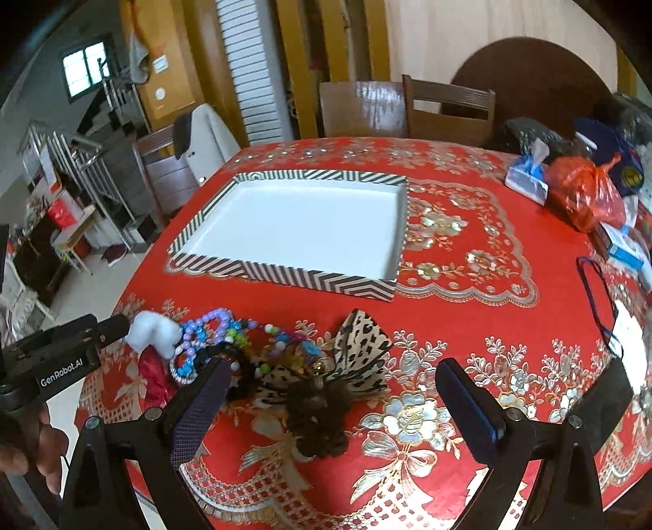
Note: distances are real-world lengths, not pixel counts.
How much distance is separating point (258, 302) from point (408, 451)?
224 mm

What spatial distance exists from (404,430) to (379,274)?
0.572ft

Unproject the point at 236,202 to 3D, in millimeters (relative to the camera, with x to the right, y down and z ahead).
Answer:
(-174, -166, 434)

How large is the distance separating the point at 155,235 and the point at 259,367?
2233 mm

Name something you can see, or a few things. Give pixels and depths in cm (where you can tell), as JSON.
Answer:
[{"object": "blue lanyard", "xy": [595, 297]}, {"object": "red patterned tablecloth", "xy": [468, 253], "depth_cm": 30.1}, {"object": "dark brown pom-pom", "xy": [321, 412], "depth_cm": 18.1}, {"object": "leopard-print bow", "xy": [362, 347], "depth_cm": 21.6}]

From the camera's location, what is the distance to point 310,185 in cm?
42.3

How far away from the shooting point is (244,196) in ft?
1.446

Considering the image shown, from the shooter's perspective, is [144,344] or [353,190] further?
[353,190]

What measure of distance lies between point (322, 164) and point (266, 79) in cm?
76.2

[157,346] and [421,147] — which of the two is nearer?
[157,346]

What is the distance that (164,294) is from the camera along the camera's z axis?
0.315m

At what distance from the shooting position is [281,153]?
57.0 centimetres

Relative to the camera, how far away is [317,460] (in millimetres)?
179

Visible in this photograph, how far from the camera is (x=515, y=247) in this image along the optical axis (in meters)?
0.299

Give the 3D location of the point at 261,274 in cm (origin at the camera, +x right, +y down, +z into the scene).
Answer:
(-8.1, -1.7, 29.2)

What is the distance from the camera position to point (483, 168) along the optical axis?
45.4 centimetres

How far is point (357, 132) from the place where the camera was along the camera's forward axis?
0.914 meters

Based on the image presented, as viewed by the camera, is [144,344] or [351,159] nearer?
[144,344]
